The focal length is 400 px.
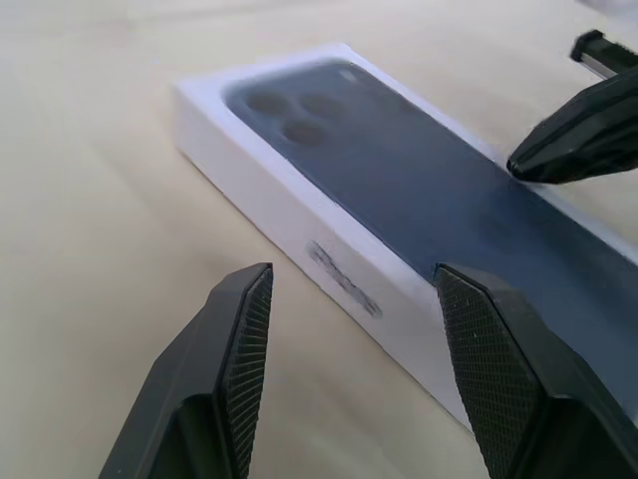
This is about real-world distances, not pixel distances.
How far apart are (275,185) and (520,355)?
85 mm

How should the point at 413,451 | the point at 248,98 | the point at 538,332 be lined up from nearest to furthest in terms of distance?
the point at 538,332
the point at 413,451
the point at 248,98

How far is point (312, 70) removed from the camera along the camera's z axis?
166mm

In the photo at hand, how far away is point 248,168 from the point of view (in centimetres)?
13.0

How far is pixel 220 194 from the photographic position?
150 millimetres

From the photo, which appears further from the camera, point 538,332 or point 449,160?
point 449,160

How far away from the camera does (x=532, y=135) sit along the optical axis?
148mm

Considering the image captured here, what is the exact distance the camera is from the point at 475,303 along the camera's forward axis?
3.23 inches

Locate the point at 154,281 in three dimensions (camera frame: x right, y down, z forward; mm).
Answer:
(-51, 12, 120)

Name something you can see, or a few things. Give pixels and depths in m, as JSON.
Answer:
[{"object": "white box", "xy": [329, 261], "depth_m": 0.122}]

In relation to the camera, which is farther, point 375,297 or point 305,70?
point 305,70

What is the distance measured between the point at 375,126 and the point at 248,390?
12.0 centimetres

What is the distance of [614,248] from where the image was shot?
15.1cm

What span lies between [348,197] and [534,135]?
3.17 inches

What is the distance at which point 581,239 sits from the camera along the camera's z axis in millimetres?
151

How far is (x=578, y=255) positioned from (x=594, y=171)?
32mm

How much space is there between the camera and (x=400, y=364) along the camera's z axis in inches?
4.91

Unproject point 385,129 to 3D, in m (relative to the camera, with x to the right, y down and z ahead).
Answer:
(0.027, -0.047, 0.161)
